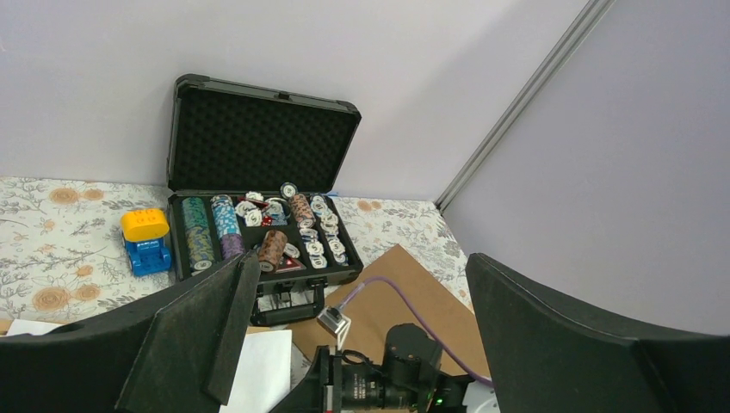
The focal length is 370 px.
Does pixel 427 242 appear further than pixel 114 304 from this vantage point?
Yes

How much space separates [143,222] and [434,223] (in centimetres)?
71.1

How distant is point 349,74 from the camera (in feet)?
2.295

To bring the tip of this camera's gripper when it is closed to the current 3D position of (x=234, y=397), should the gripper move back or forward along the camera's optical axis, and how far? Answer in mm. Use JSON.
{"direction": "forward", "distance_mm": 331}

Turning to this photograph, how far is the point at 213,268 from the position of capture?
120 millimetres

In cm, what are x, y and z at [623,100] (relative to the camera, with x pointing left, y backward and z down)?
(-52.1, -74.3, -22.4)

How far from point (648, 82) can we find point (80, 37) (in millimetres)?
959

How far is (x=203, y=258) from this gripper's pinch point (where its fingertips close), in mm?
514

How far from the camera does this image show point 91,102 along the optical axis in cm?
56.7

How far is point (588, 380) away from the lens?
0.069m

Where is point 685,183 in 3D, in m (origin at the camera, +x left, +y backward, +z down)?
(-0.575, -0.660, -0.048)

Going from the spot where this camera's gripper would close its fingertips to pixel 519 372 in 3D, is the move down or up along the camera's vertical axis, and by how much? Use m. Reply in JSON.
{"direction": "down", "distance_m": 0.025}

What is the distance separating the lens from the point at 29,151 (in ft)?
1.930

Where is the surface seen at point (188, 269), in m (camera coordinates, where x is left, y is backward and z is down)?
(0.280, -0.579, 0.093)

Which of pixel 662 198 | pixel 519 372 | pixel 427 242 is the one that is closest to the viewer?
pixel 519 372

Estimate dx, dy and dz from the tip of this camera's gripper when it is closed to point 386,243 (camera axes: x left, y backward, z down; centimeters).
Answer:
(-4.8, -74.6, 6.0)

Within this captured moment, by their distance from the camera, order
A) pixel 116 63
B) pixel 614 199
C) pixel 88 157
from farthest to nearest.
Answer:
1. pixel 614 199
2. pixel 88 157
3. pixel 116 63

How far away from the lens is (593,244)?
78.9cm

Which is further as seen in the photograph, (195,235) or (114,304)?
(195,235)

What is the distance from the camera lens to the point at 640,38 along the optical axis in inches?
28.34

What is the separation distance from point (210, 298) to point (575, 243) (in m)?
0.880

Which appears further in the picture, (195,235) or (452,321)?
(452,321)

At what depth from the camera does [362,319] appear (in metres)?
0.711

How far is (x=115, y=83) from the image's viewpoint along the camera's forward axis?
55.8 cm

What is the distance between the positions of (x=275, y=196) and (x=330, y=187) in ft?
0.424

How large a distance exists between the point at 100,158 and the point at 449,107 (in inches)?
28.05

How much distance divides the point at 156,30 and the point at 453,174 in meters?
0.788
